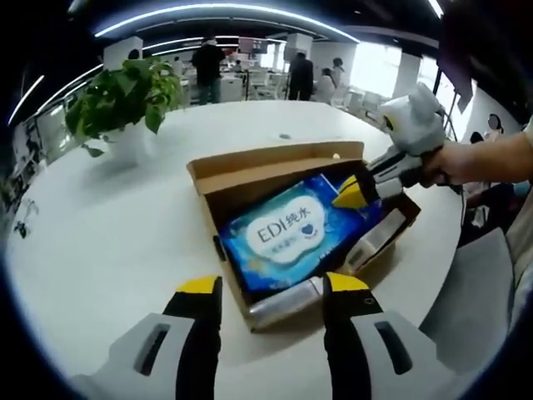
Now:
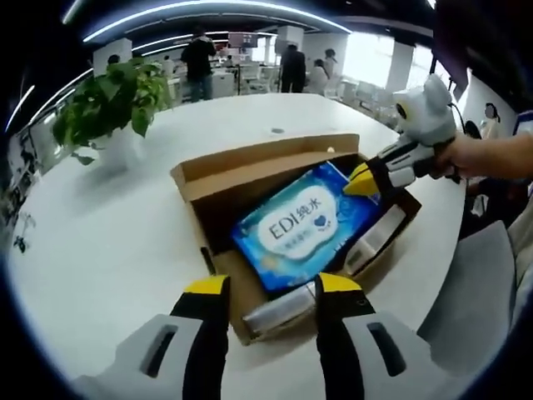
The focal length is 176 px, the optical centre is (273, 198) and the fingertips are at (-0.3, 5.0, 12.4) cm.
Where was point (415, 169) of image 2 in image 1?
[402, 180]
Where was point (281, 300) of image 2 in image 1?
[283, 294]
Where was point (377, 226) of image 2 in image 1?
[378, 227]
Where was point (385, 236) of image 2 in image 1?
[385, 236]
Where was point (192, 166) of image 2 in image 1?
[203, 164]
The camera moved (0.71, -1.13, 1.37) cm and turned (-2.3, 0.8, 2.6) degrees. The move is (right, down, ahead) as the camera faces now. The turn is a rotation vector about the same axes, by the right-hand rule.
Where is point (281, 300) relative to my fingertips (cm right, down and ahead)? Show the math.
Same point in image 1: (283, 294)
Lens distortion: too large to triangulate
Estimated depth ≈ 16.6 cm
Right of the camera ≈ 0.8 cm
Down from the camera ≈ 10.9 cm
From the fingertips = (right, down, depth) − fingertips = (0.8, 10.9, 16.6) − (-0.3, 5.0, 12.4) = (1.1, 5.9, 4.2) cm
Would closing now pinch that exact spot? no
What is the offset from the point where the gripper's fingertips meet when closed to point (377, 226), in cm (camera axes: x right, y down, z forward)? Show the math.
Same point in image 1: (378, 227)
Lens distortion: large, but it mostly cancels out here
Corrected for the turn = (378, 227) rotated by (2.3, -0.8, -2.6) degrees = (375, 215)
Parallax in y = 215 − 226 = -11 px
Pixels from centre = 215 − 198 = 17 px
Depth = (focal length × move down − pixels from centre × move ahead) ÷ parallax = (176 × (-1.13) − 17 × 1.37) ÷ (-11) = (-198.88 − 23.29) ÷ (-11) = -222.17 ÷ (-11) = 20.2 cm
Right of the camera ≈ 13.8 cm
Down from the camera ≈ 3.7 cm
From the fingertips = (right, down, depth) − fingertips = (13.8, 3.7, 20.2) − (-0.3, 5.0, 12.4) = (14.1, -1.3, 7.8) cm
Would closing now pinch that exact spot? no
